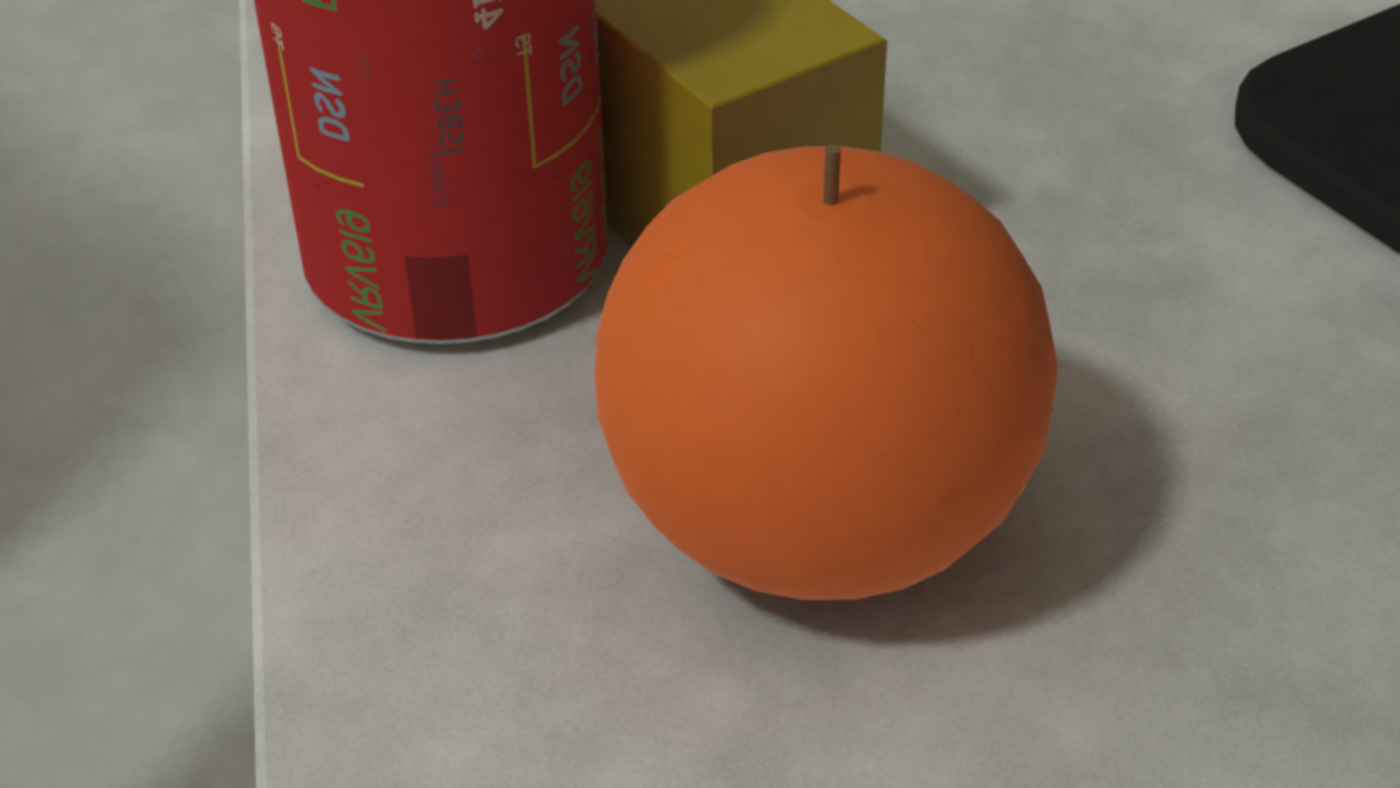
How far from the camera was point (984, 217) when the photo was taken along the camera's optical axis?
333 mm

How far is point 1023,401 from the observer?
322 mm

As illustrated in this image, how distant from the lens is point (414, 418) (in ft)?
1.29

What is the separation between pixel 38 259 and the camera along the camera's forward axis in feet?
4.74

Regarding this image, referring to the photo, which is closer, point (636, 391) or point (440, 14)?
point (636, 391)

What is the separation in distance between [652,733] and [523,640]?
0.03 m

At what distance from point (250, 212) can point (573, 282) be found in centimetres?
8.5

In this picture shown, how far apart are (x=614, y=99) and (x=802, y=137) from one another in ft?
0.14

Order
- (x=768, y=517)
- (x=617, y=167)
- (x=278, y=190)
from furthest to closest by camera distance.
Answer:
(x=278, y=190)
(x=617, y=167)
(x=768, y=517)

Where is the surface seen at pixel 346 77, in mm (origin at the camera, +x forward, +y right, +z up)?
(365, -65, 58)

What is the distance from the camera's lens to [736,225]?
321 mm

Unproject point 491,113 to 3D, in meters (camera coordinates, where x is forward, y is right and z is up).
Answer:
(0.372, -0.039, 0.053)

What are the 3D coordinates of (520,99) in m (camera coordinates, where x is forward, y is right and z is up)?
(0.373, -0.034, 0.056)

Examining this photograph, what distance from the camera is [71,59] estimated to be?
164.9 centimetres

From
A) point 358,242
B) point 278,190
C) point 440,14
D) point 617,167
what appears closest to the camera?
point 440,14

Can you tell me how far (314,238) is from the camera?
1.316 ft

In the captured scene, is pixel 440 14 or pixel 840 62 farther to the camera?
pixel 840 62

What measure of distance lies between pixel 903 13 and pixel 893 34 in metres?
0.01

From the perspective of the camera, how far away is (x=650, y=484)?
0.33m

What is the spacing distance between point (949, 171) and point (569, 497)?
13.4 centimetres

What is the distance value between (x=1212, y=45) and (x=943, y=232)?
20.4cm

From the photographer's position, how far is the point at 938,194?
1.081 feet
